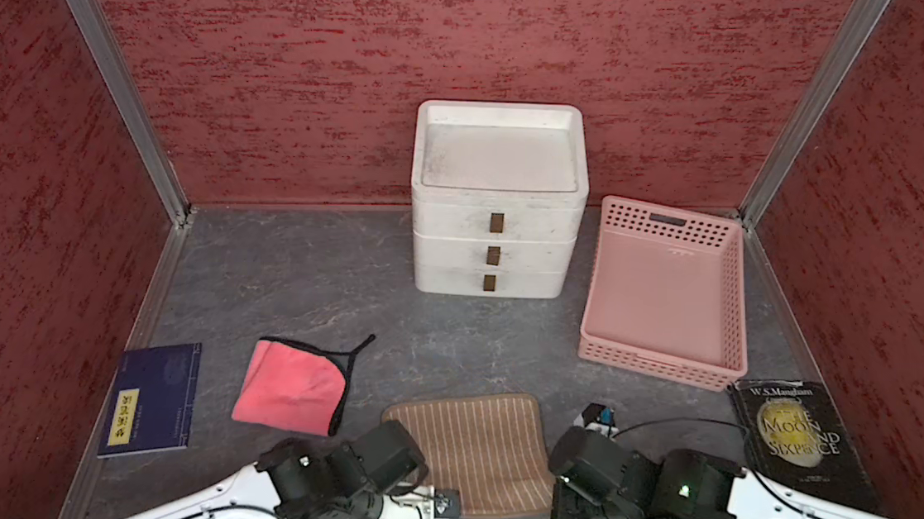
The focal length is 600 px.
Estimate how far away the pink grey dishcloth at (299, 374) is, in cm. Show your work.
Physical span ≈ 16.9 cm
Endpoints: (252, 356), (346, 392)
Span in the image = √((346 − 252)² + (392 − 356)²) = 101 px
Distance from the camera = focal length × physical span ÷ span in the image = 600 × 16.9 ÷ 101 = 100.4 cm
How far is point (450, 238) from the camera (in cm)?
97.7
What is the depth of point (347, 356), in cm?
100.7
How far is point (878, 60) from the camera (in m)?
0.926
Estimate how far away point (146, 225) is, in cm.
116.7
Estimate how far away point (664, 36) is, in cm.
97.3
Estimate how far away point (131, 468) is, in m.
0.901
